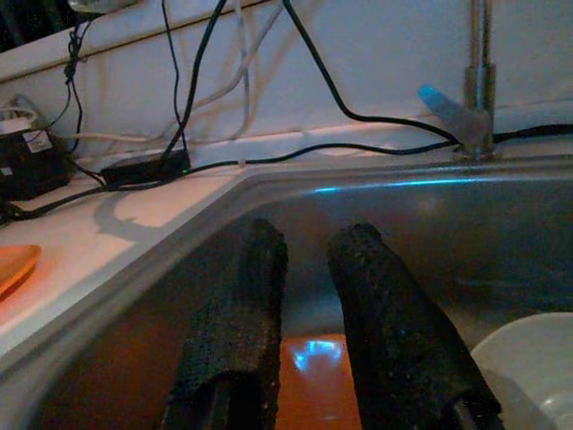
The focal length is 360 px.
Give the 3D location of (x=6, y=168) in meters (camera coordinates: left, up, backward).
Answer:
(0.450, 0.074, -0.576)

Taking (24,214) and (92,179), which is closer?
(24,214)

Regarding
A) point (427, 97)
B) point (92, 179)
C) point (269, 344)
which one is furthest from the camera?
point (92, 179)

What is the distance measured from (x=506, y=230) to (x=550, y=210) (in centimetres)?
3.8

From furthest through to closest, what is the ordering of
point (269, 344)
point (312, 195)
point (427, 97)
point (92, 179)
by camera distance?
1. point (92, 179)
2. point (312, 195)
3. point (427, 97)
4. point (269, 344)

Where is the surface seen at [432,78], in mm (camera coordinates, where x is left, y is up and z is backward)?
(-153, 141, -368)

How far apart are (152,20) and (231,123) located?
0.532ft

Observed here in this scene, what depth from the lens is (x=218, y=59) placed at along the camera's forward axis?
0.45 m

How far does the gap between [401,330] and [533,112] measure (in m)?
0.40

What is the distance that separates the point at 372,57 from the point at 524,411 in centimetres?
33.8

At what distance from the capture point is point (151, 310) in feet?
0.88

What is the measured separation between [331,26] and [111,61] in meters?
0.34

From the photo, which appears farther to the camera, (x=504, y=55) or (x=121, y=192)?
(x=121, y=192)

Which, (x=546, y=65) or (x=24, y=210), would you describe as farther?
(x=24, y=210)

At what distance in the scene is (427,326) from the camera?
2.41 inches

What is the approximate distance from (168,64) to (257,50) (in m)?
0.14

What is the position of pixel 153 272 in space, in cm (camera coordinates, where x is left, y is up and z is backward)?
(10.5, -4.7, -28.5)

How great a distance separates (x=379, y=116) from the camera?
0.41 metres

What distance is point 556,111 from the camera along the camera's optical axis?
0.35 meters

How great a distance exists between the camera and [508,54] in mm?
343

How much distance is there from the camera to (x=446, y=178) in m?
0.34

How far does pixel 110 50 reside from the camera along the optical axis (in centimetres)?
51.7

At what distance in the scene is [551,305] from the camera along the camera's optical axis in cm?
33.8
